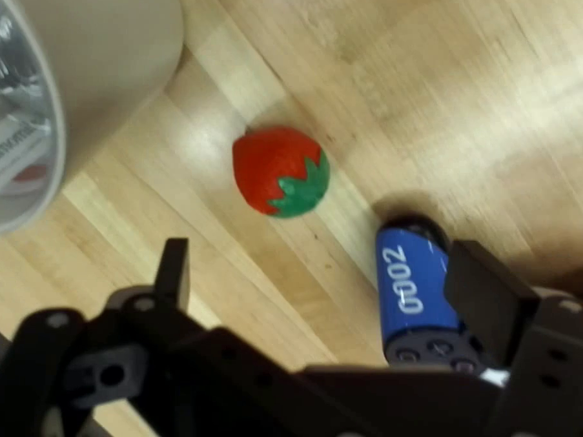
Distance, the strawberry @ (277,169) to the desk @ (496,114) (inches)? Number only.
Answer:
3.9
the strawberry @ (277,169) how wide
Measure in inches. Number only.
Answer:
1.8
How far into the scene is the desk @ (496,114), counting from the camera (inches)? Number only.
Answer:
8.2
